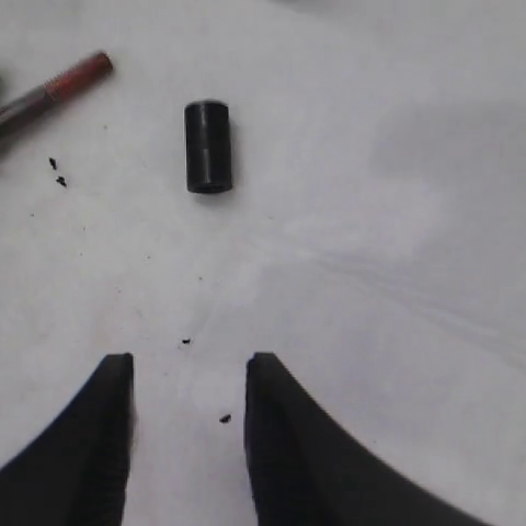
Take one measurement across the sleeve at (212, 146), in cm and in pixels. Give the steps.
Real span ≈ 1.8 cm
Edge pixels: (185, 147), (230, 146)
Span in pixels = √((230 − 185)² + (147 − 146)²) = 45 px
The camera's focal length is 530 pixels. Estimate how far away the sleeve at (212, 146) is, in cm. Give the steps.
Depth = focal length × real span ÷ span in pixels = 530 × 1.8 ÷ 45 = 21.2 cm
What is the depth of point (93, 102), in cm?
22.7
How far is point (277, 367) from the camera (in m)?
0.111
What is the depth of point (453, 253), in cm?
21.2
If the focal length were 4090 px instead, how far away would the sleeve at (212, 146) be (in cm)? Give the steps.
Depth = focal length × real span ÷ span in pixels = 4090 × 1.8 ÷ 45 = 163.6 cm
